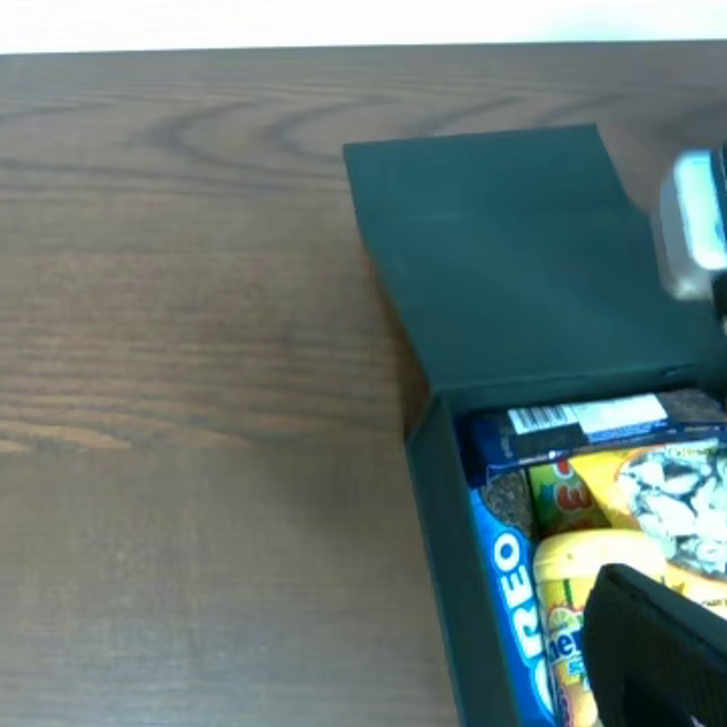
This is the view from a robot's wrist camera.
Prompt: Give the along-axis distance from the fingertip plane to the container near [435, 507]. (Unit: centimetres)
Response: approx. 21.3 centimetres

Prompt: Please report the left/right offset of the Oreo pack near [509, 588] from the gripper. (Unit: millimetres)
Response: right 114 millimetres

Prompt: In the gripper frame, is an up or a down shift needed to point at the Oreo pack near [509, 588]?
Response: down

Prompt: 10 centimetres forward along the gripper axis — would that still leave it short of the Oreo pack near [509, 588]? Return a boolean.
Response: true

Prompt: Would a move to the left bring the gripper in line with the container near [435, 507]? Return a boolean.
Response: false

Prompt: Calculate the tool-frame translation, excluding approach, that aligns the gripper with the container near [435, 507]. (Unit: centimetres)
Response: right 8.6 centimetres, down 15.3 centimetres

